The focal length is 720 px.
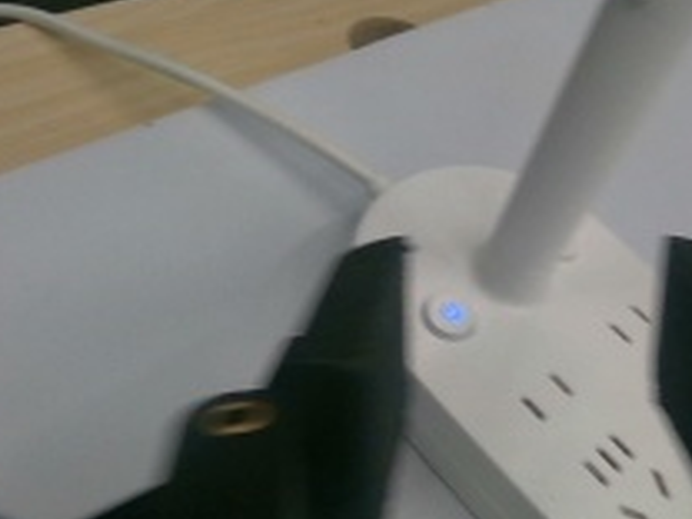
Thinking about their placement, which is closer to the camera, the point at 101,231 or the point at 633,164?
the point at 101,231

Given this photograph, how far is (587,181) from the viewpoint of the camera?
7.05 inches

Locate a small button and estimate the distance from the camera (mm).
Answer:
(450,311), 212 mm

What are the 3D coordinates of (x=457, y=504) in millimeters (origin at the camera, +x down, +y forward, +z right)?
(72, 210, 33)

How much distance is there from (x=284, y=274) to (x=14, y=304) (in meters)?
0.08

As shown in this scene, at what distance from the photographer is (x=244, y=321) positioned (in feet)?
0.78

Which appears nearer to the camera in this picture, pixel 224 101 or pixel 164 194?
pixel 164 194

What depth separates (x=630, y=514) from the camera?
0.598 feet

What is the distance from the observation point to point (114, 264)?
0.24 metres

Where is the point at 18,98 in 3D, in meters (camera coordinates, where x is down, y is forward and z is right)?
(-0.064, 0.311, -0.128)

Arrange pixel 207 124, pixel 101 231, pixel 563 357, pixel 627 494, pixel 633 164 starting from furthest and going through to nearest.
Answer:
pixel 633 164 > pixel 207 124 > pixel 101 231 > pixel 563 357 > pixel 627 494

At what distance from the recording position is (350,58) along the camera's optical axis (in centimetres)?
33.1

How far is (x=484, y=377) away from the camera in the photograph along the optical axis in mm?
202

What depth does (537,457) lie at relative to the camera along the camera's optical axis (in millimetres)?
189

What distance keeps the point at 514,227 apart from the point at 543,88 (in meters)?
0.17

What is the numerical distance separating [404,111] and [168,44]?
11.6 centimetres

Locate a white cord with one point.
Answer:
(177, 71)

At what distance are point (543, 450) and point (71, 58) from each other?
0.26 meters

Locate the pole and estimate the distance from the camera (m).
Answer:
[580,114], 0.166 m

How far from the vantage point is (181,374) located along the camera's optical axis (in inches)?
8.82
